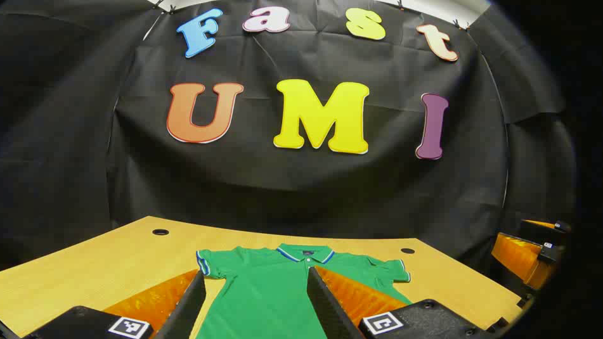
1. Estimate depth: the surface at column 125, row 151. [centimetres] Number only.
64.0
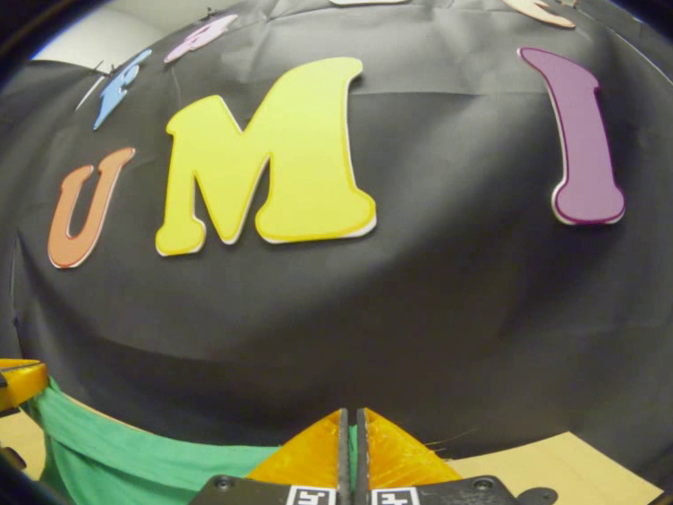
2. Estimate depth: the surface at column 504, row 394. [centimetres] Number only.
26.8
